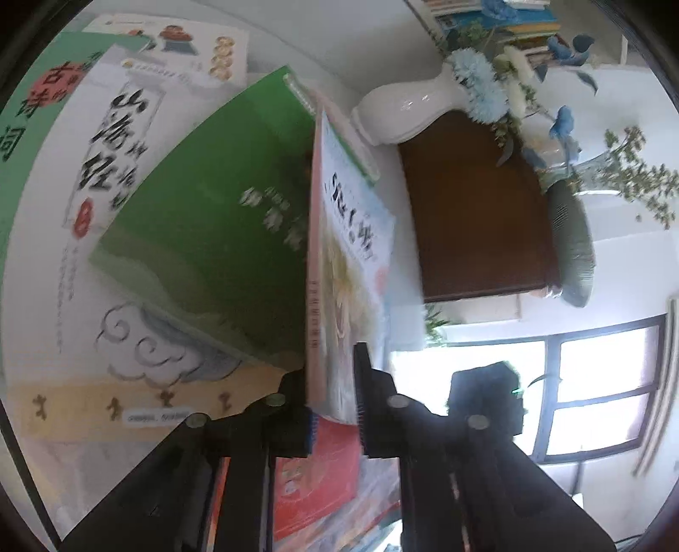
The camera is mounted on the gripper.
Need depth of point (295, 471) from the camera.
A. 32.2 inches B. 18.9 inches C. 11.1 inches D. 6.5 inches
D

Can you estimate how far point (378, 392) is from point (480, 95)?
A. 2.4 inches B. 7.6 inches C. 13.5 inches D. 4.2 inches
C

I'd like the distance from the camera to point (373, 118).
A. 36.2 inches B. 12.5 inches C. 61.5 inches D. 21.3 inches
B

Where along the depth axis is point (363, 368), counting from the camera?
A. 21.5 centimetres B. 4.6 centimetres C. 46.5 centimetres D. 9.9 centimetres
D

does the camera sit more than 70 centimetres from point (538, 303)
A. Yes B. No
A

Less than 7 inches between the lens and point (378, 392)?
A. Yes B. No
A

